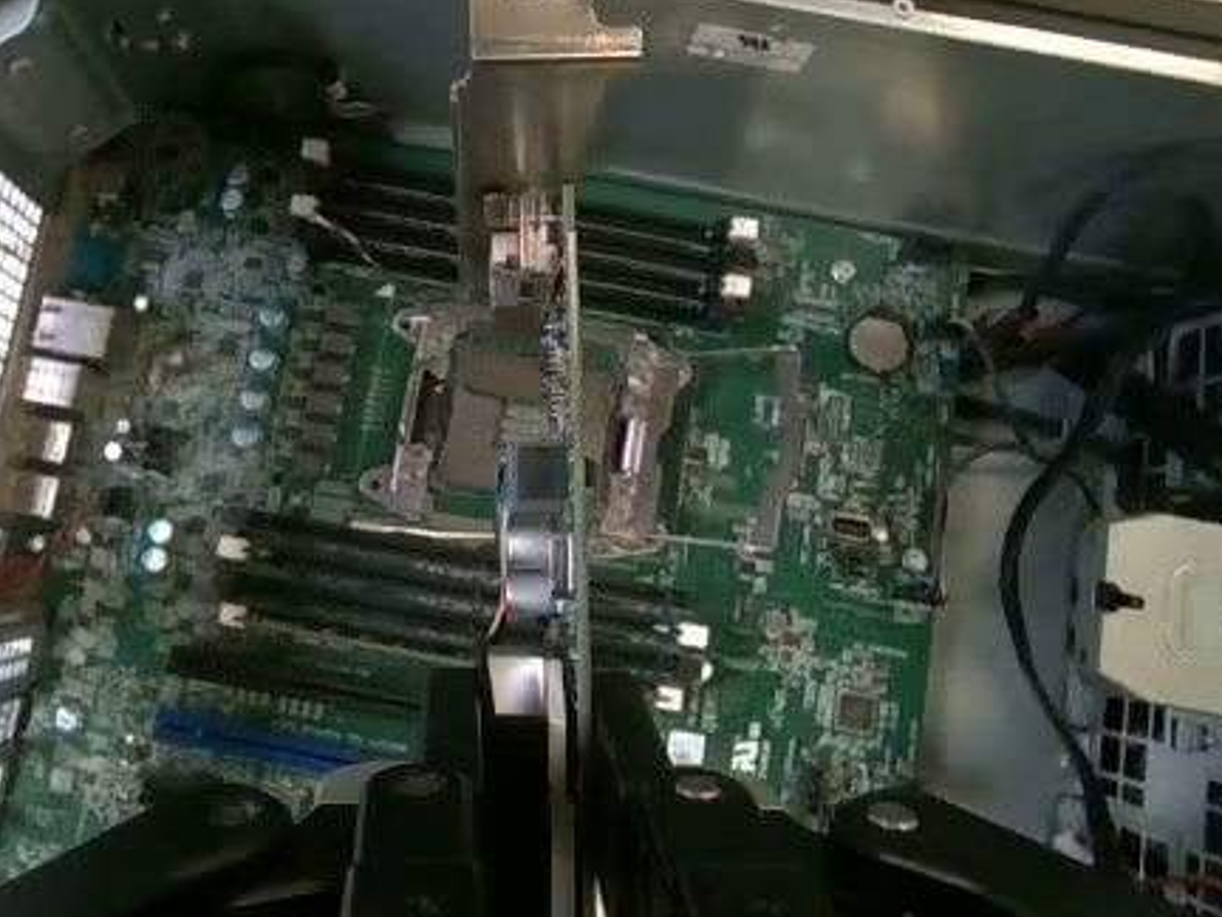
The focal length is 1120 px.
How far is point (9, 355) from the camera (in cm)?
34.2
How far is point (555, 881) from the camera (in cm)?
12.7
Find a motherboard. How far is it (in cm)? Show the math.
Pixel: (270, 561)
Edge pixels: (59, 499), (936, 565)
Size in pixels = sqrt((936 - 59)^2 + (565 - 499)^2) = 879 px
Real size ≈ 28.8 cm
Distance from the camera = focal length * real size / size in pixels = 1120 * 28.8 / 879 = 36.7 cm
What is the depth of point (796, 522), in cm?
36.6
